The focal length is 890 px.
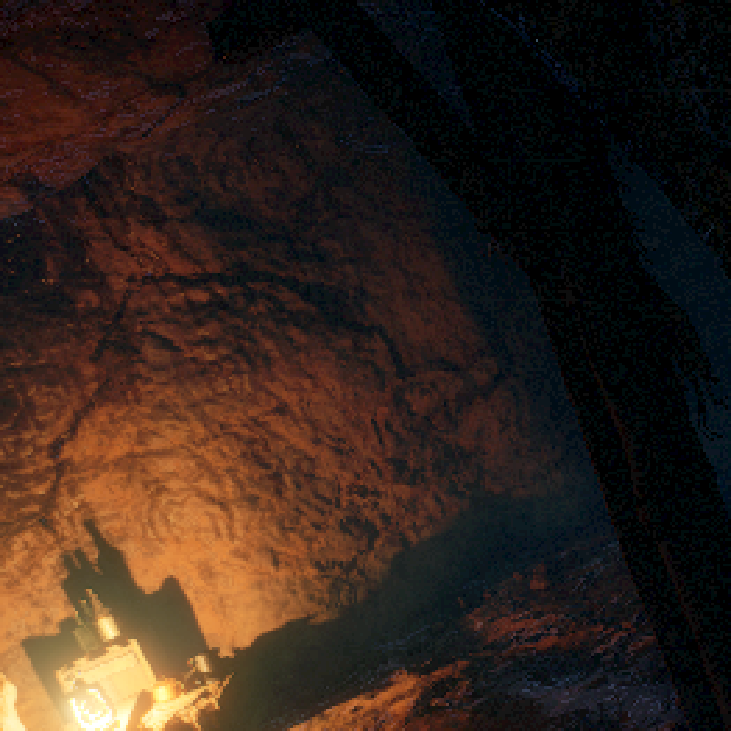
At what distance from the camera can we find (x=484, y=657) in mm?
6675

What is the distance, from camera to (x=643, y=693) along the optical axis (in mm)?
5131

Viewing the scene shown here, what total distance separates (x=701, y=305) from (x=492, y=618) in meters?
4.11

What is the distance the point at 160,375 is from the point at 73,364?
29.7 inches

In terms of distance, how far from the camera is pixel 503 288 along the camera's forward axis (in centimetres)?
887

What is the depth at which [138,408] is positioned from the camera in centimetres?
845

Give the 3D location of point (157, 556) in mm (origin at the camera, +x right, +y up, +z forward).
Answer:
(-1821, -1791, 8630)

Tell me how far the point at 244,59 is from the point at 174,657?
5700 millimetres

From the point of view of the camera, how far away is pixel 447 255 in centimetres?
857

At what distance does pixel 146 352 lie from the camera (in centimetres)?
849

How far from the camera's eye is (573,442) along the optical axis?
362 inches

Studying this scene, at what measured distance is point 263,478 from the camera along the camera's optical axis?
337 inches

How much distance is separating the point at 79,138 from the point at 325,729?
14.4 ft

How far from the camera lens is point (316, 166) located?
8473mm

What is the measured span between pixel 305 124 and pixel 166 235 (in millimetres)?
1465

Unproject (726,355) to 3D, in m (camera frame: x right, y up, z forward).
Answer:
(3.91, 0.13, 9.23)

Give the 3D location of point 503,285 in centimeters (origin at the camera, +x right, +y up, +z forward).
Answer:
(139, 76, 888)

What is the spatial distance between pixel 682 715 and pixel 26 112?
202 inches
